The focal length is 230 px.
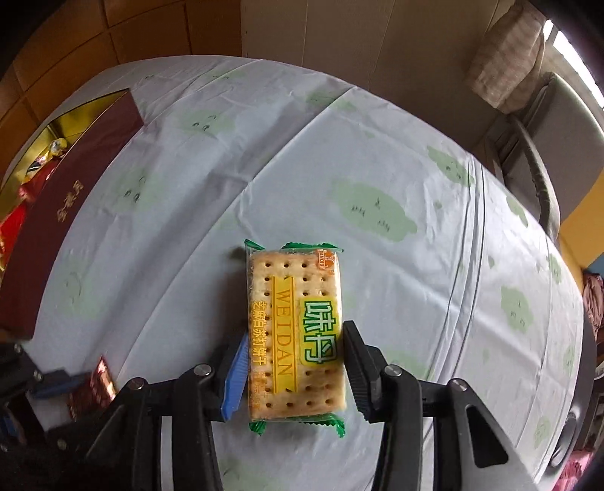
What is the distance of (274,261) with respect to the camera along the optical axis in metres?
0.121

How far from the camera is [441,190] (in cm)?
18.1

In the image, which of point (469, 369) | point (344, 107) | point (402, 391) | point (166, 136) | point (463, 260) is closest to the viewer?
point (402, 391)

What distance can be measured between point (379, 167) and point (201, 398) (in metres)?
0.202

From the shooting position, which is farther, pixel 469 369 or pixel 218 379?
pixel 469 369

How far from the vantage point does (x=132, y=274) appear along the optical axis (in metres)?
0.130

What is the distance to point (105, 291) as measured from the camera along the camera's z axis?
12.4cm

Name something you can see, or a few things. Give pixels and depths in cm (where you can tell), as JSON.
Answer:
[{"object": "cracker pack", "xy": [295, 294], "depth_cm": 11.3}, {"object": "grey chair", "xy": [536, 158]}]

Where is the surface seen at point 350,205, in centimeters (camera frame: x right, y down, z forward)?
(3.9, -4.3, 16.2)

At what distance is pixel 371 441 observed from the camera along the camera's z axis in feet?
0.350

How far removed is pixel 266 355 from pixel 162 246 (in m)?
0.103

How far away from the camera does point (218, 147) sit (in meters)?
0.175

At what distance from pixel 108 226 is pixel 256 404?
173mm

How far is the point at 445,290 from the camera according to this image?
147 millimetres

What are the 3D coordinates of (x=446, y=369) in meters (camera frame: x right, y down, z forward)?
(0.106, 0.074, 0.126)

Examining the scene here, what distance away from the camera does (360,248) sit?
0.495ft

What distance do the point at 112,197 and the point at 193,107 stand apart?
0.134 meters

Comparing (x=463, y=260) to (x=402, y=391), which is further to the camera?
(x=463, y=260)
